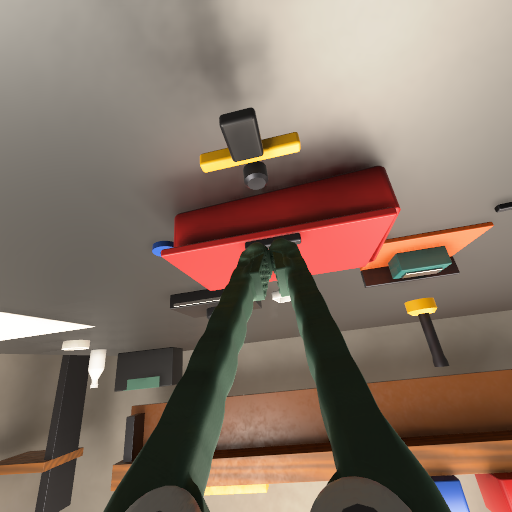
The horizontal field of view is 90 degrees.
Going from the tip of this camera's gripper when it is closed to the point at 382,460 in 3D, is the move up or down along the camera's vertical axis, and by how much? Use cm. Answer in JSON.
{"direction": "down", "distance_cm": 3.7}

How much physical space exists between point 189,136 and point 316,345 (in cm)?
17.4

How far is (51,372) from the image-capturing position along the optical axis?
2263mm

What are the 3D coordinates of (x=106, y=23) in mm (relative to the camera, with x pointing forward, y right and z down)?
(125, -73, -114)

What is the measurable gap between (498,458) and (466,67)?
1.92 m

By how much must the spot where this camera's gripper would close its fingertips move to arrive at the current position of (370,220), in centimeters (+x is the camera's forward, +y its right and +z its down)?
(4.4, 8.7, -3.2)

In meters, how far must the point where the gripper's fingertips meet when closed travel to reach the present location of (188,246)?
0.10

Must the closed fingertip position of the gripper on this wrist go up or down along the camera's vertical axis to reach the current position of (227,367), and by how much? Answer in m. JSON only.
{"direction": "down", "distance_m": 0.036}

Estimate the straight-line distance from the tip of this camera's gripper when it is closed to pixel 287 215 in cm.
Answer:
8.3

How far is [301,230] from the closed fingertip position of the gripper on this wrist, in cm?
6.2

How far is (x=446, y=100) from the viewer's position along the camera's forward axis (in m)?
0.18

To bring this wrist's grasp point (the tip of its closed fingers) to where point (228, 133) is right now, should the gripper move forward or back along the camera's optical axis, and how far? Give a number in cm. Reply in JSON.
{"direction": "back", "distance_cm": 4.7}

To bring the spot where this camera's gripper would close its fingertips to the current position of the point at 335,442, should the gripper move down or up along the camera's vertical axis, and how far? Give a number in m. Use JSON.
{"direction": "down", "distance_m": 0.038}

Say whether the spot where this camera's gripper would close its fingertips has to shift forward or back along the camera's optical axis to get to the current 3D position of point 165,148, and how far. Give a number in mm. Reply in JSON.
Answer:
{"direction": "forward", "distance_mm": 25}

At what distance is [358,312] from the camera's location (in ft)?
3.58

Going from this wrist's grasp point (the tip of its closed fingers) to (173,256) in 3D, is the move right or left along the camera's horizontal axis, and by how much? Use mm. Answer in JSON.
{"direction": "left", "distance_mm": 88}

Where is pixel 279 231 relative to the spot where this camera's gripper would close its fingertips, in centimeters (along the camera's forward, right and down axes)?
(5.3, 1.1, -2.4)

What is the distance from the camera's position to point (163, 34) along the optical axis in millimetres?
132

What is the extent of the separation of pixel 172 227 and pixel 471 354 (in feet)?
8.18

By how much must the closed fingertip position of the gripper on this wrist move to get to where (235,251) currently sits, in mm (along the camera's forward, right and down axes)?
(73, -30, -6)
